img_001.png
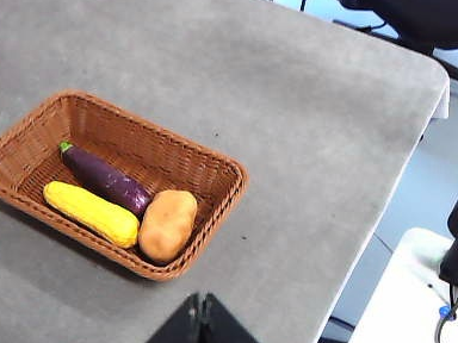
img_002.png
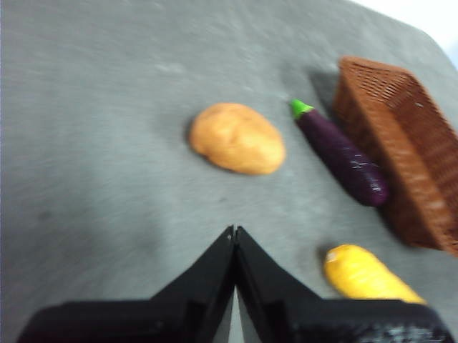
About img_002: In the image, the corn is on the right.
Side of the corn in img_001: left.
